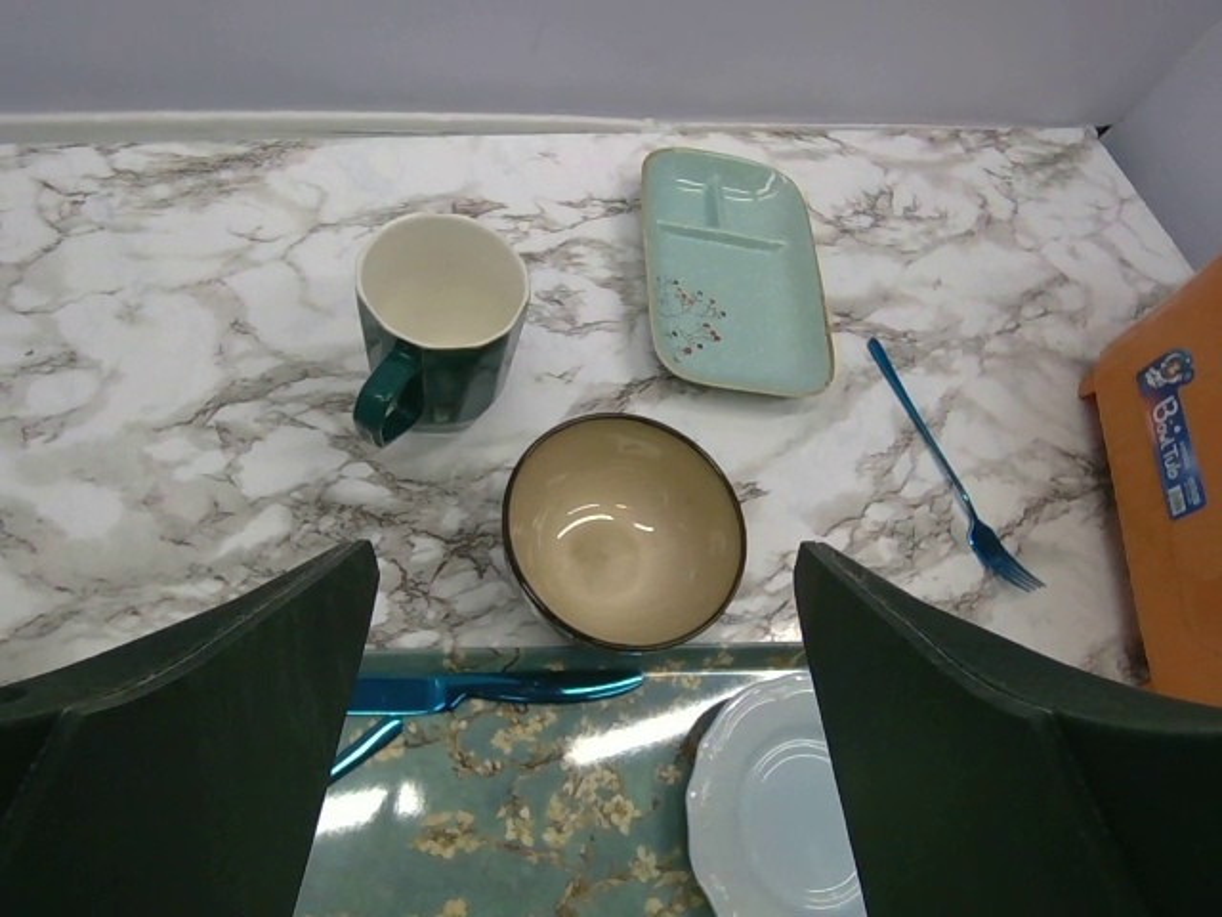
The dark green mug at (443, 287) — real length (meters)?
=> Probably 0.117 meters.
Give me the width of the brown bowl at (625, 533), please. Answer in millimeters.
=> Something like 128 millimeters.
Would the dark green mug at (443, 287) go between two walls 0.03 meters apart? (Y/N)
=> N.
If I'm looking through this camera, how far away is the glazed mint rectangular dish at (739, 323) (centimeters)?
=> It's roughly 54.1 centimeters from the lens.
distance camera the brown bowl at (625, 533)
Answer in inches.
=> About 17.3 inches from the camera.
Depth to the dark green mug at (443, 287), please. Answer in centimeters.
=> About 38.3 centimeters.
